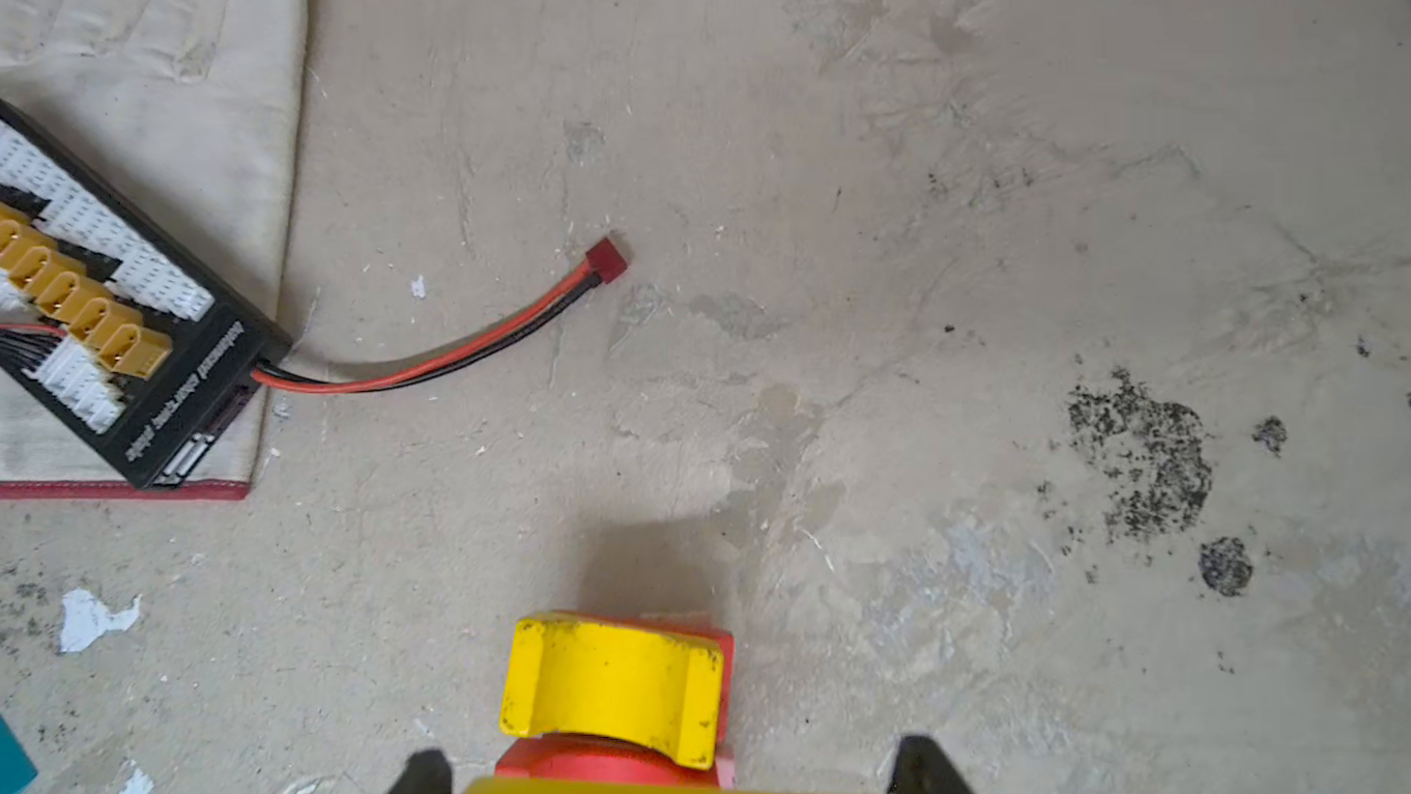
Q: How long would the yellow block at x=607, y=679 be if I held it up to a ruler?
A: 58 mm
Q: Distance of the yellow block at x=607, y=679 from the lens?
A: 189 mm
